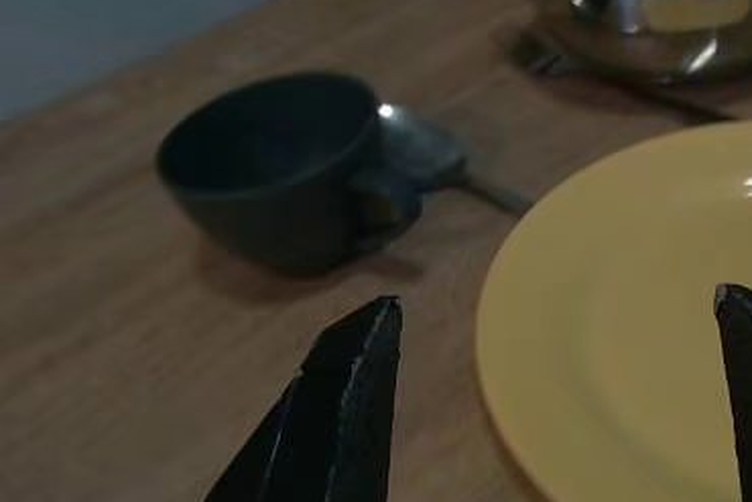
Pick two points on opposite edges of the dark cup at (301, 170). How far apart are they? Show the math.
True size ≈ 8.1 cm
Endpoints: (193, 218), (381, 136)
Size in the image = √((381 - 193)² + (218 - 136)²) = 205 px
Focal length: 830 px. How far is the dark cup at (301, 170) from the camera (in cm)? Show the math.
Depth = focal length × true size / size in the image = 830 × 8.1 / 205 = 32.8 cm
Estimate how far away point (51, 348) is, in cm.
36.3
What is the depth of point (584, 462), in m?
0.26
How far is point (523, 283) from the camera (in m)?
0.32
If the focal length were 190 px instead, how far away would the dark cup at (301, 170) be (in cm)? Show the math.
Depth = focal length × true size / size in the image = 190 × 8.1 / 205 = 7.5 cm
